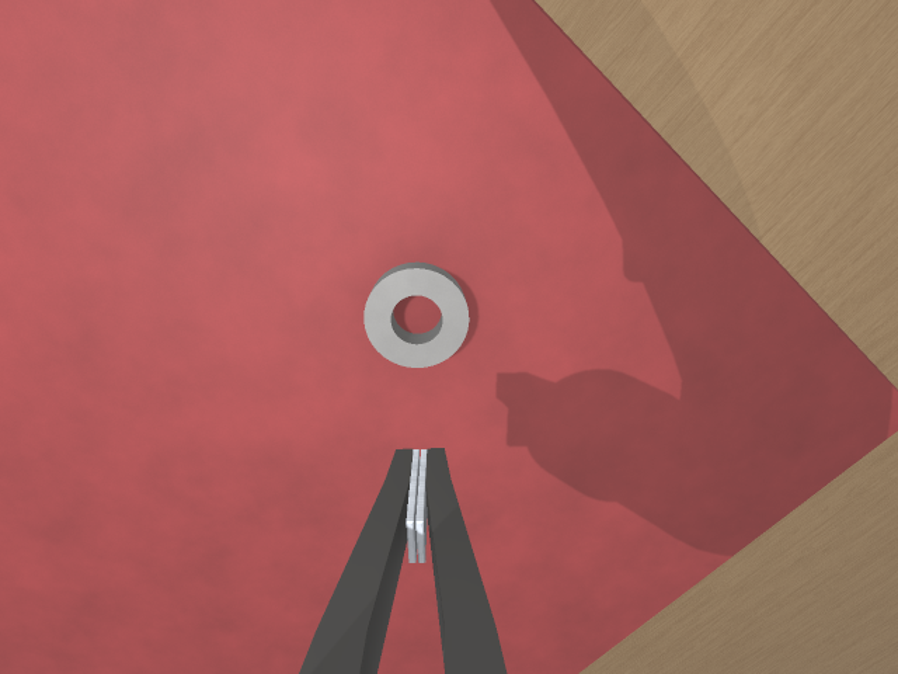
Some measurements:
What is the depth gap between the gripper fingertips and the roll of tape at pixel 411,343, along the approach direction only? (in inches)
4.5 in forward.
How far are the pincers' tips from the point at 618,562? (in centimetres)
I'd put it at 30.1 cm.
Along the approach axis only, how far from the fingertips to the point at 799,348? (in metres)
0.140 m more.
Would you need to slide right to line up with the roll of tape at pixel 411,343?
no
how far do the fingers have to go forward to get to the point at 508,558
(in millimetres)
135 mm in the pointing direction.
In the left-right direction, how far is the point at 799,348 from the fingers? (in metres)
It comes to 0.264 m right.
